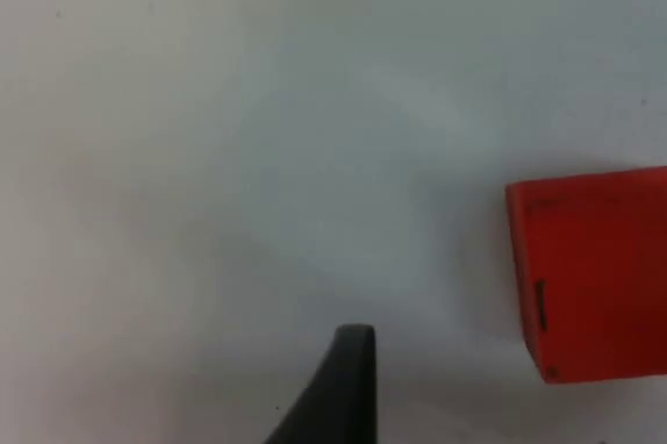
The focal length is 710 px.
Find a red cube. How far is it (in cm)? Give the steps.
Position in the image: (629, 257)
Opposite edges: (620, 172), (641, 376)
Size in the image = sqrt((641 - 620)^2 + (376 - 172)^2) = 205 px
Actual size: about 4.7 cm
Depth = focal length * actual size / size in the image = 710 * 4.7 / 205 = 16.3 cm
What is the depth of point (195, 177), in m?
0.231
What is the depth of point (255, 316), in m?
0.227
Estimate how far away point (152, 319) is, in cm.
23.0
